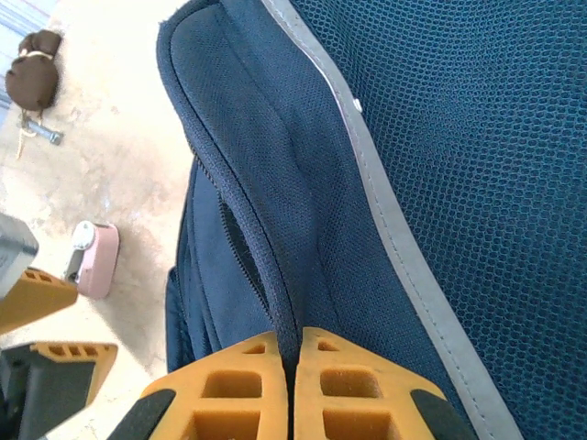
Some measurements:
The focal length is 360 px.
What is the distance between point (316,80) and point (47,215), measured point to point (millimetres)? 427
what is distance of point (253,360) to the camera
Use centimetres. 7.4
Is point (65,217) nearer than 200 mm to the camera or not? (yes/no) No
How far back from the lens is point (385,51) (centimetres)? 13.9
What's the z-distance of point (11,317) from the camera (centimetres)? 26.0
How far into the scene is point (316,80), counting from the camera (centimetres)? 12.7
